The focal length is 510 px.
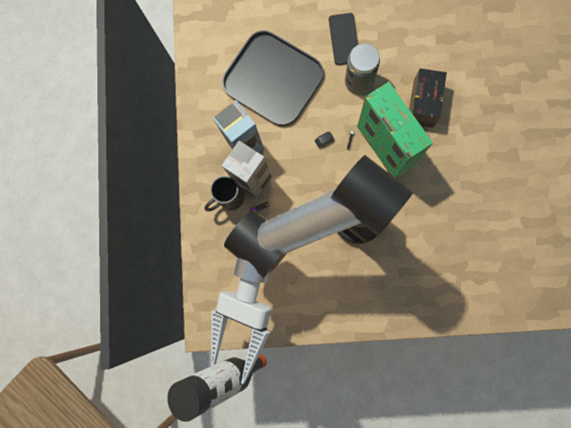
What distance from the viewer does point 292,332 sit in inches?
49.76

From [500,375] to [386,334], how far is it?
0.852m

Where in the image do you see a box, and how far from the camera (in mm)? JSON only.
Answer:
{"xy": [427, 96], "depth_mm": 1250}

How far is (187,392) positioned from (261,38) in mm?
925

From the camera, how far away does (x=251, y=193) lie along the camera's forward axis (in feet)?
4.268

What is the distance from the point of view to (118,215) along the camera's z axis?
1247 mm

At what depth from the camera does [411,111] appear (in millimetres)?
1267

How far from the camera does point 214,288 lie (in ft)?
4.233

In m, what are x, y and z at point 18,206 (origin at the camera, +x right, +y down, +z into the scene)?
(-1.077, -0.031, 2.041)

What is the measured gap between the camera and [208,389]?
976 millimetres

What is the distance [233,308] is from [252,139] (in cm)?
40.3

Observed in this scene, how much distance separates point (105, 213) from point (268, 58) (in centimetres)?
59.3

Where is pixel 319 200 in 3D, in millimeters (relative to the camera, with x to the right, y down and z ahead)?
(63, -26, 934)

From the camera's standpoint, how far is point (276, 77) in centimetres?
135.9

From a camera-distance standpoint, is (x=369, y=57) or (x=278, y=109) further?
(x=278, y=109)

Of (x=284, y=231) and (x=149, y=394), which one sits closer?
(x=284, y=231)

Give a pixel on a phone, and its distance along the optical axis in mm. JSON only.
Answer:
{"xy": [343, 37], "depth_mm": 1359}

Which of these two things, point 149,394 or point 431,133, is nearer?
point 431,133

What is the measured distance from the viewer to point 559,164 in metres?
1.287

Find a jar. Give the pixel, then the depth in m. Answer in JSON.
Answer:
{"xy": [361, 69], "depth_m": 1.201}
